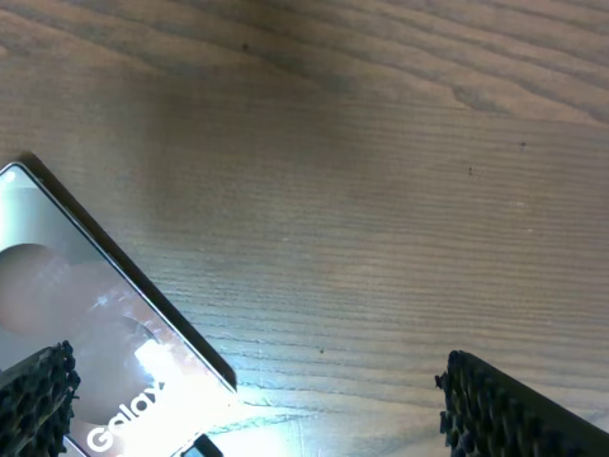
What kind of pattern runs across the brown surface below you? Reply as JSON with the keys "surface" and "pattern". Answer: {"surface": "brown wood-look surface", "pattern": "wood grain"}
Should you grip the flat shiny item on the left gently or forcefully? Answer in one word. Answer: Gently
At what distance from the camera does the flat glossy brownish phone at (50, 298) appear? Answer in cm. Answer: 19.1 centimetres.
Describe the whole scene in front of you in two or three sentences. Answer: I'm looking down at a brown wood-grain surface that is mostly empty. On the left is a flat, shiny rectangular item with the word "Galaxy" on it, partly cut off by the edge of the view. My two black, textured gripper fingers show in the bottom corners.
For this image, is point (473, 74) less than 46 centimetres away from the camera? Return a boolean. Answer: True
